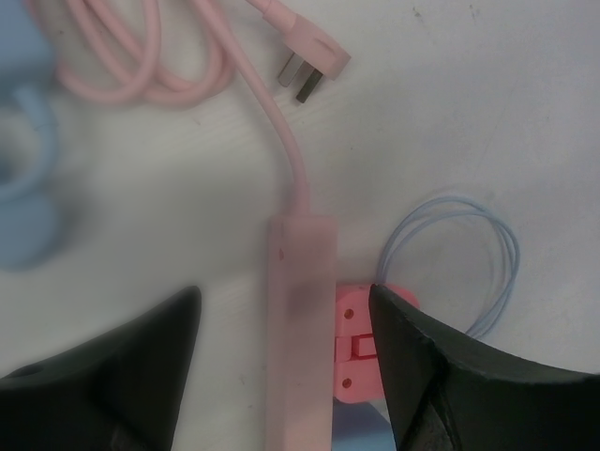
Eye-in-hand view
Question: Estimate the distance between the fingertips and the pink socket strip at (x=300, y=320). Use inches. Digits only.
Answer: 1.6

